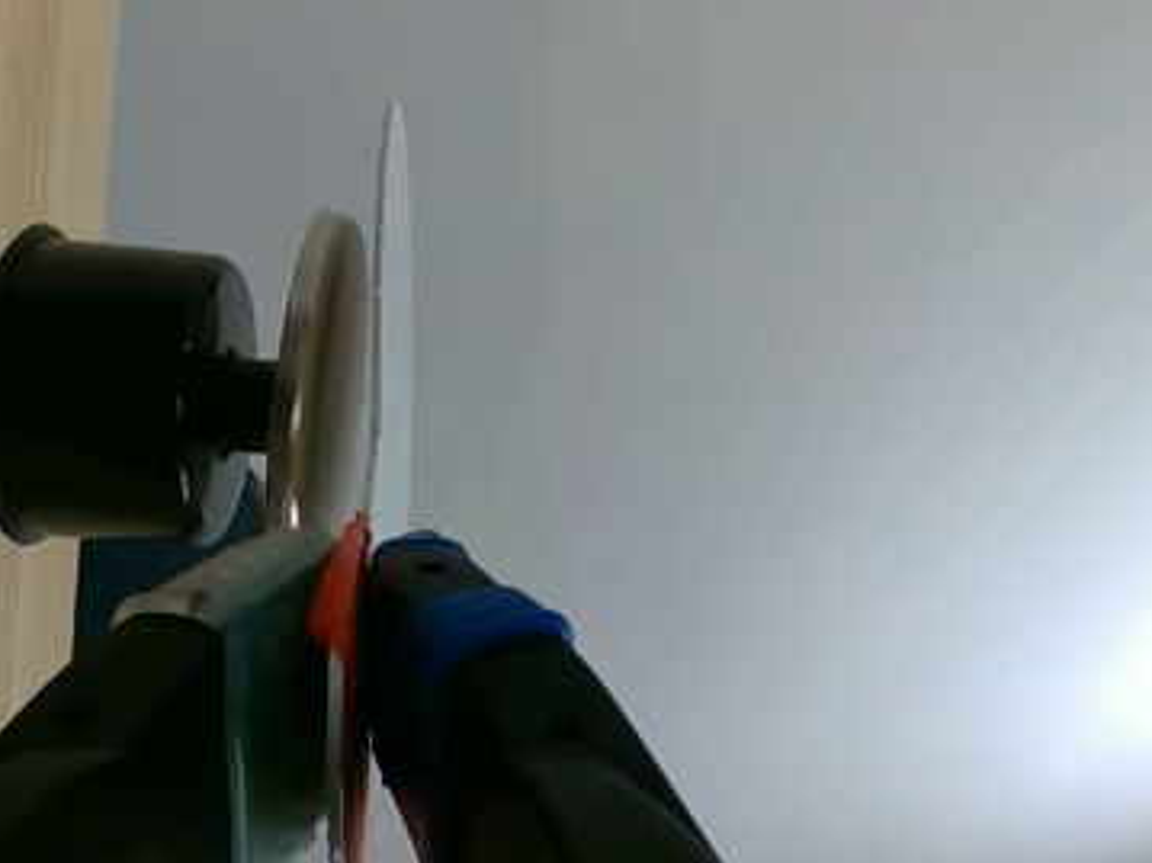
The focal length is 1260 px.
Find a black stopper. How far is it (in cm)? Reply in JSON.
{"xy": [120, 396], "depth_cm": 14.0}
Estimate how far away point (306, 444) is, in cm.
14.2
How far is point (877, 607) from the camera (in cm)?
169.4
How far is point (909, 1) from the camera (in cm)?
101.3
